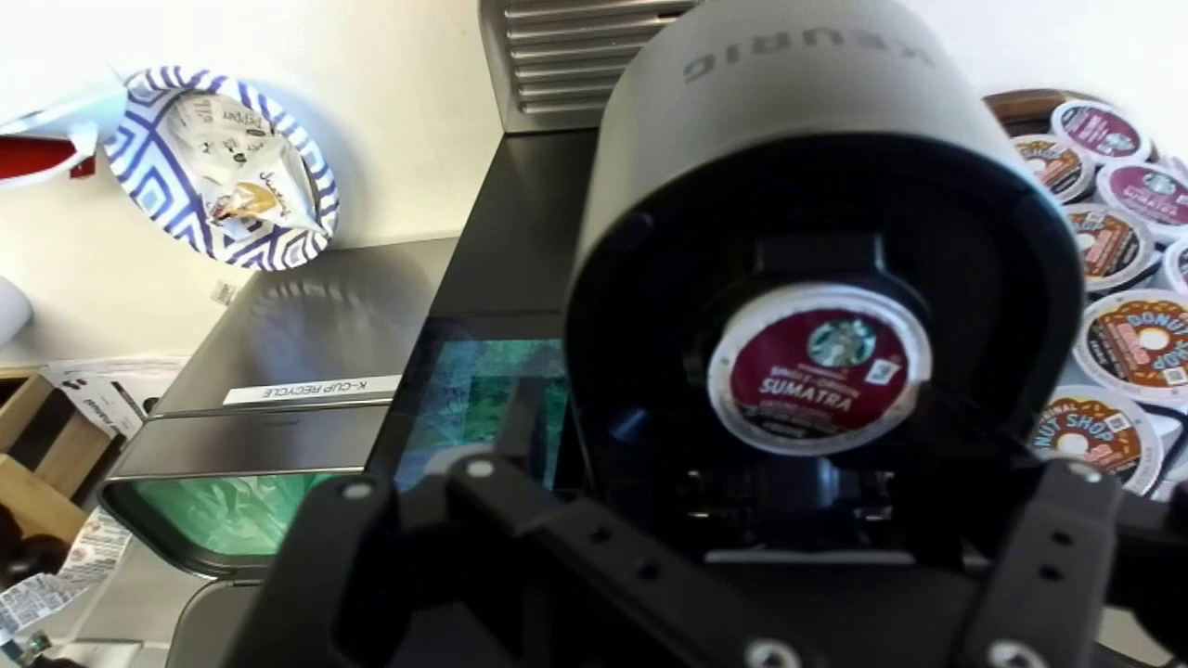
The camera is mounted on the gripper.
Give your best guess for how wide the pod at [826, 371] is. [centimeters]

Looks like 5cm.

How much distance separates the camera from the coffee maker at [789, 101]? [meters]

About 0.14m.

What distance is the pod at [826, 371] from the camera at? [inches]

I'd say 6in.

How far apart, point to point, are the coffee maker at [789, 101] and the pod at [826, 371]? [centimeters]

6cm

